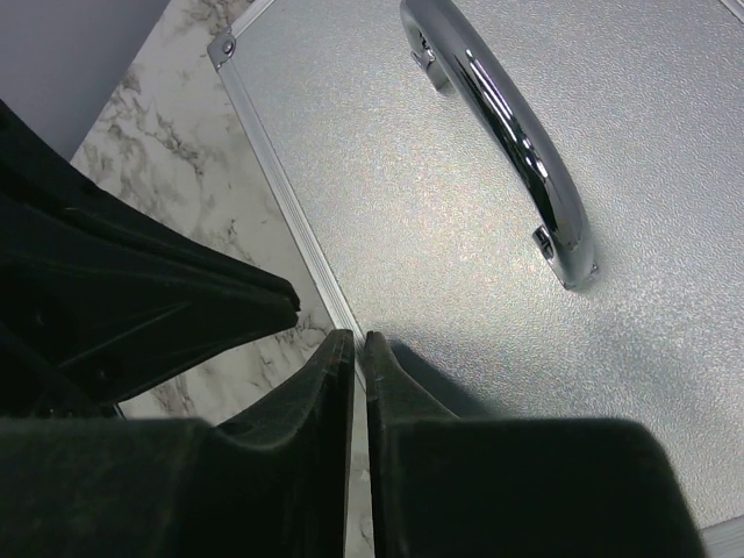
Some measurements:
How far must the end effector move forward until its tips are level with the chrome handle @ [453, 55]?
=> I'd say 21 mm.
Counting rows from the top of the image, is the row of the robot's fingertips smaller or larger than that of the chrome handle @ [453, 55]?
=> The row number is larger for the robot's fingertips.
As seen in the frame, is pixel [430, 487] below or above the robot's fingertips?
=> In the frame, pixel [430, 487] is below the robot's fingertips.
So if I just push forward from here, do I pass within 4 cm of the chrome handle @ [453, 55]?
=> No.
